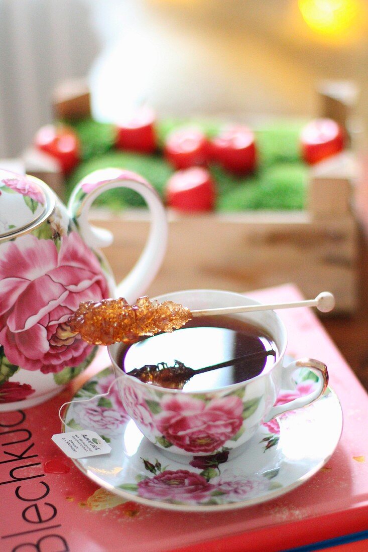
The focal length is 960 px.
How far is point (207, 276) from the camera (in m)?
0.919
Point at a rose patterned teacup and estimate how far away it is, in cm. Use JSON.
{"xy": [217, 405], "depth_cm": 47.4}
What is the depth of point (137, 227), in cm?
89.4
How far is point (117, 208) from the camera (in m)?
0.909
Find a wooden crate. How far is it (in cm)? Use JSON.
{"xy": [246, 234], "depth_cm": 88.5}
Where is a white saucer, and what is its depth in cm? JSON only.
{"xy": [215, 474], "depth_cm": 49.4}
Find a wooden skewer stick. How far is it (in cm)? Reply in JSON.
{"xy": [318, 302], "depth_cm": 52.2}
